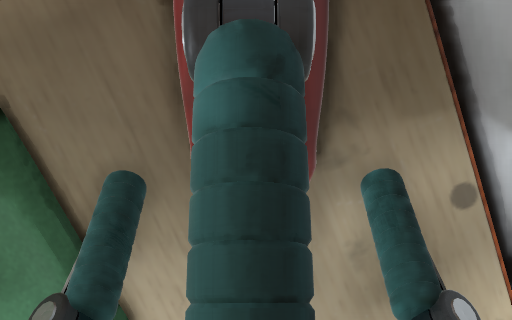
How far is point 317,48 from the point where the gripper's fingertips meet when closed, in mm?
48

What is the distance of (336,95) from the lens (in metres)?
0.178

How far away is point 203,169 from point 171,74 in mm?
132

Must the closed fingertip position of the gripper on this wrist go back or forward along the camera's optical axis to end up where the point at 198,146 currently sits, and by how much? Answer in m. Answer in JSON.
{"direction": "back", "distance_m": 0.082}

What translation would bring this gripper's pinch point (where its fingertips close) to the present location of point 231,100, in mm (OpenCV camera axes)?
(-2, 0, -83)

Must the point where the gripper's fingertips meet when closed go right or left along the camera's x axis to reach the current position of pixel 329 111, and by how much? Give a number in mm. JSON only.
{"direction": "right", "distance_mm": 30}

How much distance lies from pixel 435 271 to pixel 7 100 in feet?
0.525

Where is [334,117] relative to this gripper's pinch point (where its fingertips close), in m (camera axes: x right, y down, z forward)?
(0.032, -0.010, 0.047)

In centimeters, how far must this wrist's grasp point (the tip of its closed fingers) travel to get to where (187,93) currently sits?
4.2

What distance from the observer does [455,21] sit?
0.575 ft

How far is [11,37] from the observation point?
169 mm

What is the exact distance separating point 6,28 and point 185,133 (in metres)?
0.075

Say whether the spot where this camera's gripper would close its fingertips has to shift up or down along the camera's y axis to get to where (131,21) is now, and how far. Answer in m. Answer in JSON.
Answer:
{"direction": "up", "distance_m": 0.044}

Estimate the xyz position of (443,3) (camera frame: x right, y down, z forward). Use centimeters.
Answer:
(7.3, -6.1, 17.9)

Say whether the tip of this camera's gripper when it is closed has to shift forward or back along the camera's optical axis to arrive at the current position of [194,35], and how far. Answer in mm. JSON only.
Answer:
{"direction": "back", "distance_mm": 77}

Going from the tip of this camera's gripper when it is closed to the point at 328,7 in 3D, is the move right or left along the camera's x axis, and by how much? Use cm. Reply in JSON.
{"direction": "right", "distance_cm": 2.6}

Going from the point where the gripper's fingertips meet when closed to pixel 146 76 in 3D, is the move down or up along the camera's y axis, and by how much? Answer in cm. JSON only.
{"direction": "up", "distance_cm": 2.5}

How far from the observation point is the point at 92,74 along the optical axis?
17.3 centimetres

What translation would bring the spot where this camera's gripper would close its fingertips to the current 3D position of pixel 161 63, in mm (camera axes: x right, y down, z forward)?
(-35, -30, 40)

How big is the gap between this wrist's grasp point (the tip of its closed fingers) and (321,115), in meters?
0.055
